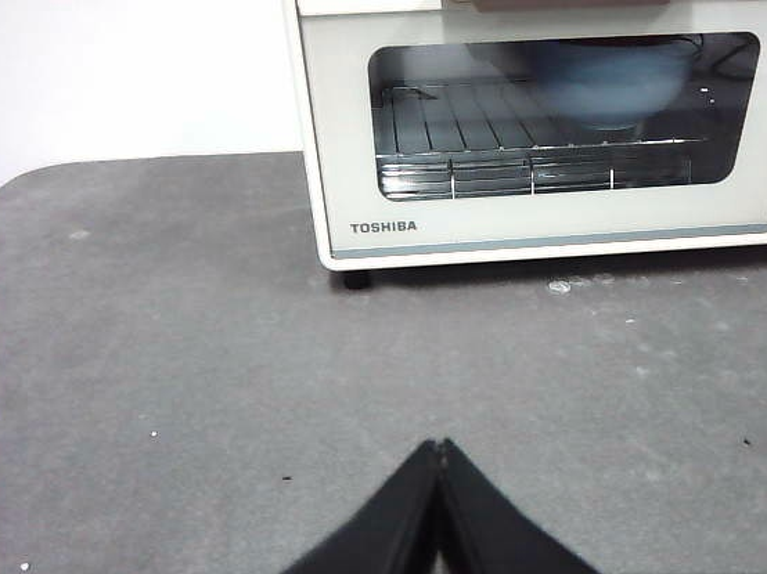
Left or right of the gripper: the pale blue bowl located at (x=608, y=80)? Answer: Hmm, right.
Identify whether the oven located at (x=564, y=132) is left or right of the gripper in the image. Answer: Easy: right.
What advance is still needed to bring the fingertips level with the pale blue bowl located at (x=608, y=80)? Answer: Looks like 0.282 m.
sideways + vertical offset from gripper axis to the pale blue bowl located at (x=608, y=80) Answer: It's 0.096 m right and 0.080 m up in the gripper's frame.
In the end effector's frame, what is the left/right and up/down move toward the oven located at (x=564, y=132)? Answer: To line the gripper up with the oven located at (x=564, y=132) in its own frame, it should move 0.075 m right and 0.052 m up.
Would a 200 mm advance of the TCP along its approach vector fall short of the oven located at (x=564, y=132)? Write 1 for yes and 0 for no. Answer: 1
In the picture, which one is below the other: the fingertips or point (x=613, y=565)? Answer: Point (x=613, y=565) appears below the fingertips in the picture.
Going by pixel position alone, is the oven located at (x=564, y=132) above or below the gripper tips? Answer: The oven located at (x=564, y=132) appears above the gripper tips in the photo.
